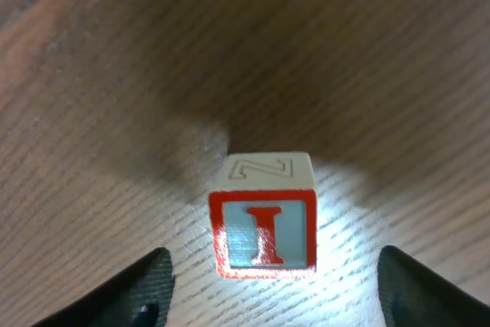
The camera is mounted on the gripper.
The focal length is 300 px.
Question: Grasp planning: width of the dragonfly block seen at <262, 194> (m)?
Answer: 0.028m

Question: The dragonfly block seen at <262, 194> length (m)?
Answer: 0.040m

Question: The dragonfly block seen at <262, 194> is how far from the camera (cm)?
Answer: 7.7cm

